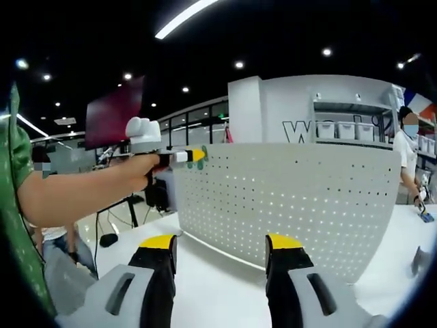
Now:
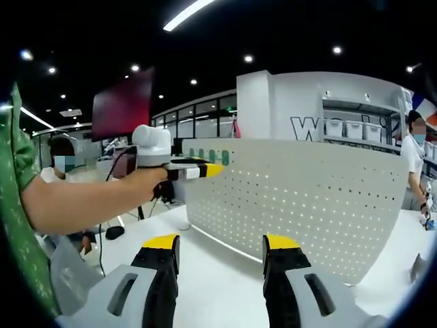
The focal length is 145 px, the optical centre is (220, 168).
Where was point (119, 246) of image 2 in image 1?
[113, 253]
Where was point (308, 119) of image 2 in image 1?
[300, 122]
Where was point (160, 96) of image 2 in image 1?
[153, 104]
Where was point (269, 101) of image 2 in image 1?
[260, 106]
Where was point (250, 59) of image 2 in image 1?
[241, 65]
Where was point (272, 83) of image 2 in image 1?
[263, 88]
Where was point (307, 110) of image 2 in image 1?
[299, 113]
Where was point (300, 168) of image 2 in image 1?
[286, 170]
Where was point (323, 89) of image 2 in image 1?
[314, 92]
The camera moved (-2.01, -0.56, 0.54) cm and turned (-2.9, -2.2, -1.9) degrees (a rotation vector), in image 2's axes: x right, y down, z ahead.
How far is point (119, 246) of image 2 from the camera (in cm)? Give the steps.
In image 1: (113, 253)
Lens distortion: too large to triangulate
Estimated depth ≈ 39.0 cm
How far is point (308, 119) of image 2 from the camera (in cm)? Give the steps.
In image 1: (300, 122)
Lens distortion: too large to triangulate
Estimated depth ≈ 217.7 cm
